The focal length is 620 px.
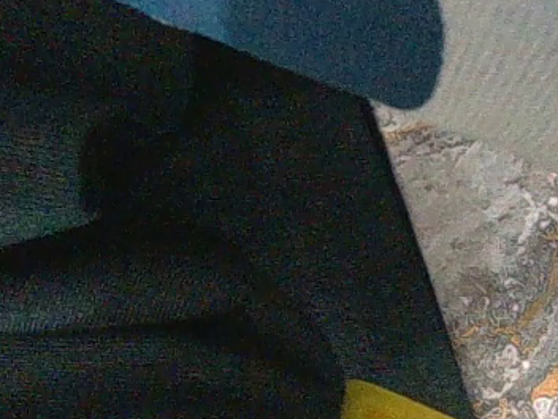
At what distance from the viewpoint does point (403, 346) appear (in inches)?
4.45

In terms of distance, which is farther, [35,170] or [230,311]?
[230,311]

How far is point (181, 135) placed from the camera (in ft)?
0.37

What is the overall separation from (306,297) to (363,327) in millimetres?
12

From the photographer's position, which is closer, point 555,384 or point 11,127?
point 11,127

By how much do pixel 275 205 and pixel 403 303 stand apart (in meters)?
0.03

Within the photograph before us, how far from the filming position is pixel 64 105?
3.09 inches

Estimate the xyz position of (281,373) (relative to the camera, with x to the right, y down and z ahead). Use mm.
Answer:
(0, 23, 86)

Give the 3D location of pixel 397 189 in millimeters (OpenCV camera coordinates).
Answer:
(22, -4, 112)

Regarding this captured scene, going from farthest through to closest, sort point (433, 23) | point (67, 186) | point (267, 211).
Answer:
point (267, 211) > point (67, 186) > point (433, 23)

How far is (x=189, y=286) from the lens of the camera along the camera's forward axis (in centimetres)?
9.1

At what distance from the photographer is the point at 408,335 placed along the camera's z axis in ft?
0.37

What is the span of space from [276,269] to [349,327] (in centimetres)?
1.7

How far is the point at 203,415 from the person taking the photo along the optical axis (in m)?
0.08

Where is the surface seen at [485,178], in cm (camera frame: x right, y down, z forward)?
(3.7, -0.6, 10.8)

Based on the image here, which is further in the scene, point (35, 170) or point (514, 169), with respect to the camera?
point (514, 169)

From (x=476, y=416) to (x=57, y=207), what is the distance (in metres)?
0.09

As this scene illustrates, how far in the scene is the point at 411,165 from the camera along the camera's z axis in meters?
0.11

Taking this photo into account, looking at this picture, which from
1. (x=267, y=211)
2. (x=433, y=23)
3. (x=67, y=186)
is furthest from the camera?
(x=267, y=211)

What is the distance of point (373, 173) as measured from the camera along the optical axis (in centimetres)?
11.0

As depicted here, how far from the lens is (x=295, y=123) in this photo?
4.37 inches

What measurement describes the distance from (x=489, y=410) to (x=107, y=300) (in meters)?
0.07
